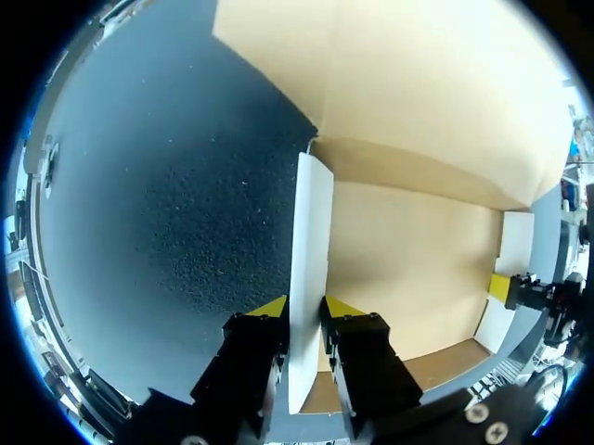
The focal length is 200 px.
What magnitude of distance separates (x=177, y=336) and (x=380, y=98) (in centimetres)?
22.2

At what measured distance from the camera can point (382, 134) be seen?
99 millimetres

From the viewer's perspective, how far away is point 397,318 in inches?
4.50

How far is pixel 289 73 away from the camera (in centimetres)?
9.6

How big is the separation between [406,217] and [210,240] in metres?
0.12

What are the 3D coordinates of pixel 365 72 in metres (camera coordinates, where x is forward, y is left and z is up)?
(0.094, -0.040, 0.104)

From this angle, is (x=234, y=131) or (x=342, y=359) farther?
(x=234, y=131)

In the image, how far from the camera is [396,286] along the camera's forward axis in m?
0.11

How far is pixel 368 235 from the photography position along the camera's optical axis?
10.8 cm

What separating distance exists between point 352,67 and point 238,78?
0.08 m

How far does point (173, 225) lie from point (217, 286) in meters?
0.05

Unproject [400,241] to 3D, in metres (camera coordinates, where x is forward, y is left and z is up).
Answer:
(0.109, -0.058, -0.008)

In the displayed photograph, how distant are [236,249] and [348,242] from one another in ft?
0.21

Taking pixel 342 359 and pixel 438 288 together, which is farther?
pixel 438 288

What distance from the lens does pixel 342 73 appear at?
9.5 cm

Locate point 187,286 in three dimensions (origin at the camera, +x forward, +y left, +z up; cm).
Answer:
(10.7, 7.7, -3.8)

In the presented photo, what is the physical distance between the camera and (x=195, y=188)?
0.10 metres

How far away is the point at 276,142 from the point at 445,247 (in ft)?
0.42

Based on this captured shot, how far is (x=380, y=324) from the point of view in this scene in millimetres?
70

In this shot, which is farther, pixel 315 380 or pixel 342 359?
pixel 315 380

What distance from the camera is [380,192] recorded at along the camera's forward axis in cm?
10.6
